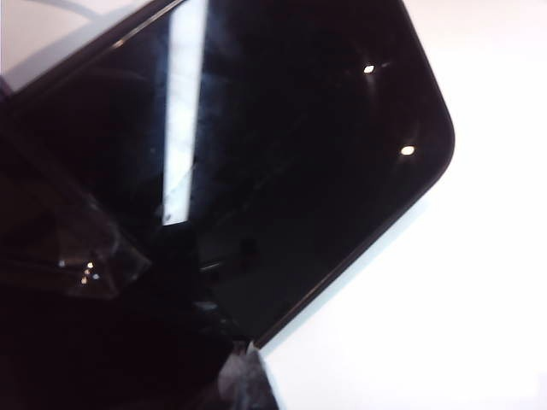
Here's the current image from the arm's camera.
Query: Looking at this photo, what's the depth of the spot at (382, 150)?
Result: Around 13.3 cm.
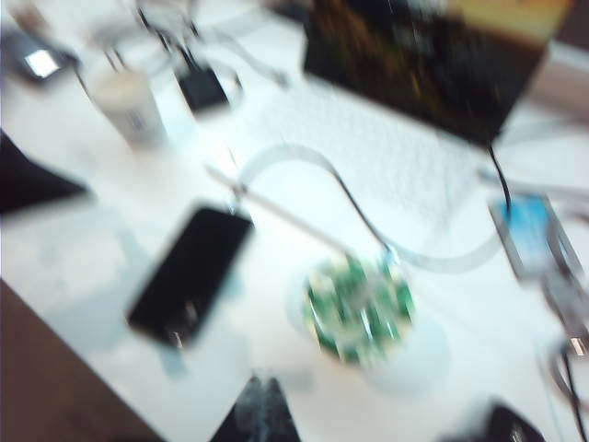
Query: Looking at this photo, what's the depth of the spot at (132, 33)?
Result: Around 71.8 cm.
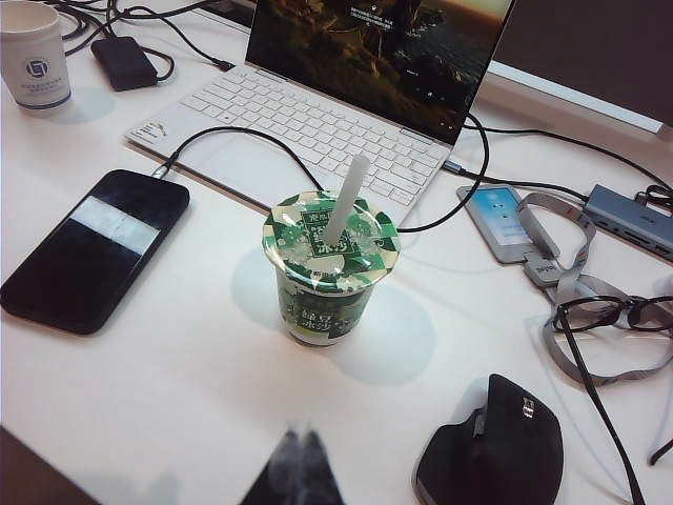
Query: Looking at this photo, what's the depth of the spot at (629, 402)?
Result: Around 36.7 cm.
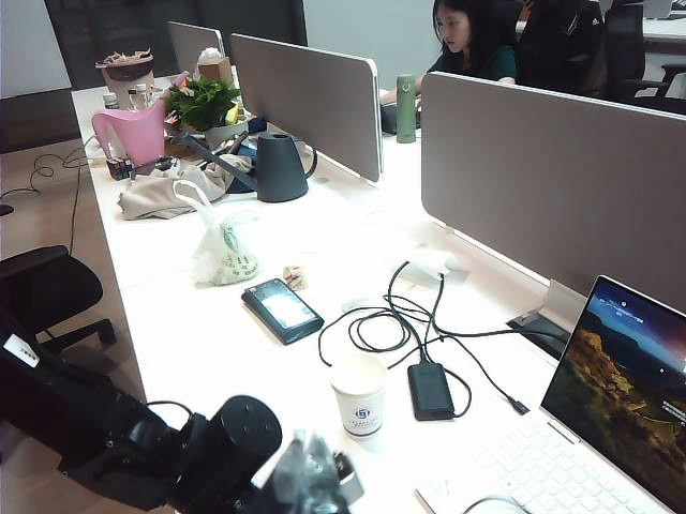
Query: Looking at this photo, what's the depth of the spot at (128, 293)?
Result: Around 100.0 cm.
